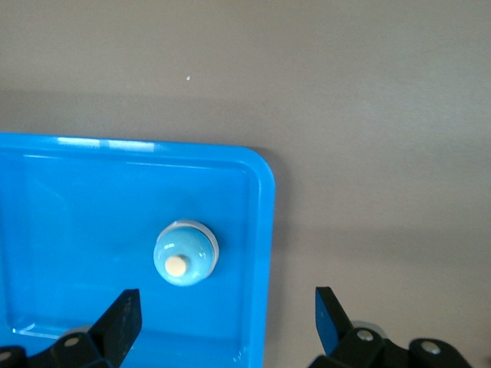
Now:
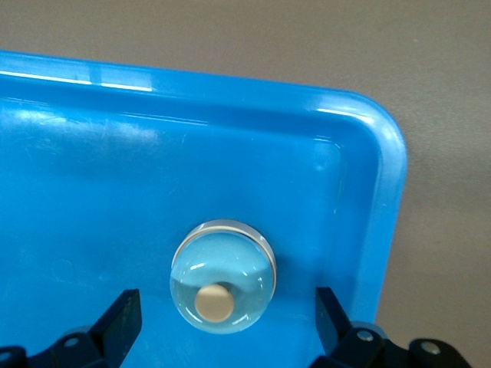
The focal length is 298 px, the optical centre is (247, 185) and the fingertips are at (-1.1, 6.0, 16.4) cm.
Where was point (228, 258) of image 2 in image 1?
[184, 241]
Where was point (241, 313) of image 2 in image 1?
[192, 271]
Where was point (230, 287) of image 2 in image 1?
[184, 257]
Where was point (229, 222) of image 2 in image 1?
[187, 221]
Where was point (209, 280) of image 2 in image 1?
[173, 254]
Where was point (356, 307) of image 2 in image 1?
[257, 266]
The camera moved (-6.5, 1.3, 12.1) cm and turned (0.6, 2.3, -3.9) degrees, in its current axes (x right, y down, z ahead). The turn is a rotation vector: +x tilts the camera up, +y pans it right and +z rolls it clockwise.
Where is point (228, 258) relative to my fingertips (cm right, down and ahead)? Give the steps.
Same point in image 1: (184, 241)
Lens distortion: small
Without the rotation = (184, 241) rotated by (-0.6, -2.3, 3.9) degrees = (167, 240)
Parallax in x = 167 − 228 = -61 px
Pixels from centre = 167 − 247 = -80 px
Depth = (focal length × move right − pixels from centre × move ahead) ÷ parallax = (298 × (-6.5) − (-80) × 12.1) ÷ (-61) = (-1937 − (-968)) ÷ (-61) = -969 ÷ (-61) = 15.9 cm
Right of the camera = (x − centre x) × depth ÷ focal length = (228 − 247) × 15.9 ÷ 298 = -1.0 cm
Down from the camera = (y − centre y) × depth ÷ focal length = (258 − 185) × 15.9 ÷ 298 = 3.9 cm
Offset = (right, down, depth) − fingertips = (-1.0, 3.9, 15.9) − (-1.1, 6.0, 16.4) = (0.1, -2.1, -0.5) cm
Between the fingers? no
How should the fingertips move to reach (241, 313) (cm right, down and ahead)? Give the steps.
Same point in image 1: (192, 271)
Lens distortion: small
Without the rotation = (192, 271) rotated by (-0.6, -2.3, 3.9) degrees = (173, 271)
Parallax in x = 173 − 241 = -68 px
Pixels from centre = 173 − 247 = -74 px
Depth = (focal length × move right − pixels from centre × move ahead) ÷ parallax = (298 × (-6.5) − (-74) × 12.1) ÷ (-68) = (-1937 − (-895.4)) ÷ (-68) = -1041.6 ÷ (-68) = 15.3 cm
Right of the camera = (x − centre x) × depth ÷ focal length = (241 − 247) × 15.3 ÷ 298 = -0.3 cm
Down from the camera = (y − centre y) × depth ÷ focal length = (313 − 185) × 15.3 ÷ 298 = 6.6 cm
Offset = (right, down, depth) − fingertips = (-0.3, 6.6, 15.3) − (-1.1, 6.0, 16.4) = (0.8, 0.6, -1.1) cm
Between the fingers? yes
